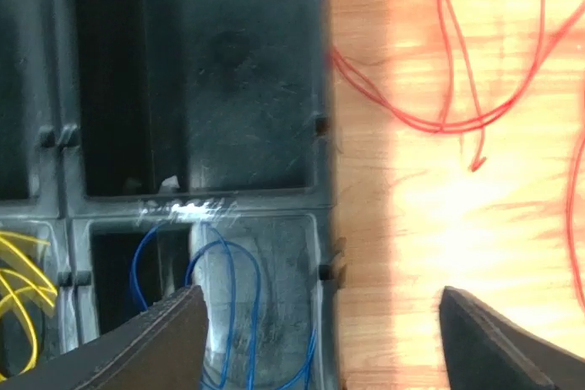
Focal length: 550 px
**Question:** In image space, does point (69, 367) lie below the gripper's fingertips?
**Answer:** yes

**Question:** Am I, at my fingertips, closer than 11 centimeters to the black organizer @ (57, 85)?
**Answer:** no

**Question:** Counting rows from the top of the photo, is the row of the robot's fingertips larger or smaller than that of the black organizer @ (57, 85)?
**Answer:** larger

